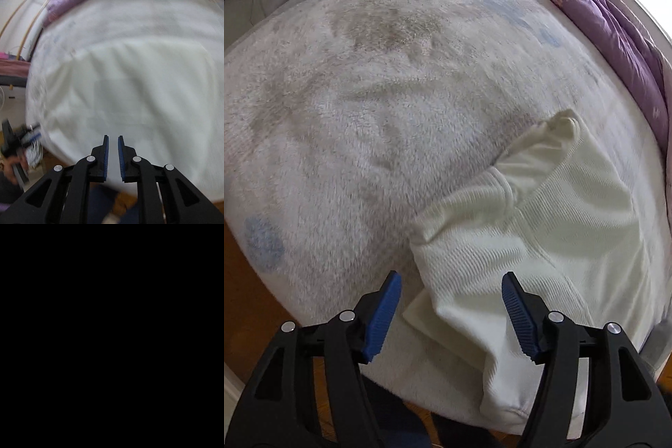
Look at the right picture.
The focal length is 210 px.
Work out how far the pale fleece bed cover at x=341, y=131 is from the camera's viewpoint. The depth is 18.3 centimeters.
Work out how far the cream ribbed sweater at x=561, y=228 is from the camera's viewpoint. The depth is 18.4 centimeters.
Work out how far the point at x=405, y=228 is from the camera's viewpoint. The depth is 19.6 centimeters.
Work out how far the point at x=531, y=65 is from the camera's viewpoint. The depth is 25.0 centimeters.
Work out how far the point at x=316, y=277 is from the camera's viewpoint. The depth is 17.1 centimeters.
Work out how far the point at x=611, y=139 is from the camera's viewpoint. The depth is 30.0 centimeters.
